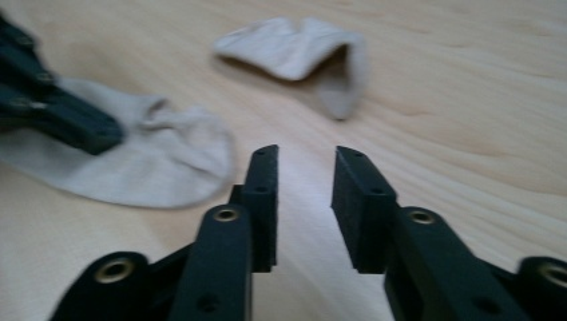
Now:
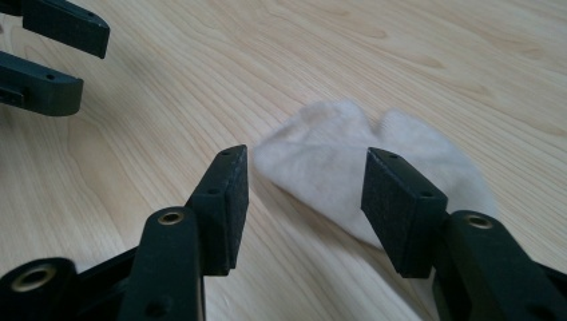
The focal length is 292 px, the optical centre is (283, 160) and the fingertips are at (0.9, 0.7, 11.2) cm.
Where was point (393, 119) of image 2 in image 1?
[309, 20]
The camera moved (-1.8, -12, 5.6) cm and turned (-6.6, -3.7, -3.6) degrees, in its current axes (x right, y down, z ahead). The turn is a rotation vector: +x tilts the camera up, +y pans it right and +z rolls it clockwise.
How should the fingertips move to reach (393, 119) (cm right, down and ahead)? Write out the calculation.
Same point in image 1: (309, 20)
Lens distortion: small
With the camera's turn undone = (309, 20) rotated by (6.6, 3.7, 3.6) degrees = (341, -23)
Parallax in y = -23 - 119 = -142 px
Pixels from centre = -23 - 160 = -183 px
Depth = (focal length * move down - pixels from centre * move ahead) / parallax = (292 * (-12) - (-183) * 5.6) / (-142) = (-3504 - (-1024.8)) / (-142) = -2479.2 / (-142) = 17.5 cm
Right of the camera = (x - centre x) * depth / focal length = (393 - 283) * 17.5 / 292 = 6.6 cm
Down from the camera = (y - centre y) * depth / focal length = (119 - 160) * 17.5 / 292 = -2.5 cm
From the fingertips = (right, down, depth) - fingertips = (6.6, -2.5, 17.5) - (0.9, 0.7, 11.2) = (5.7, -3.2, 6.3) cm
Between the fingers? no
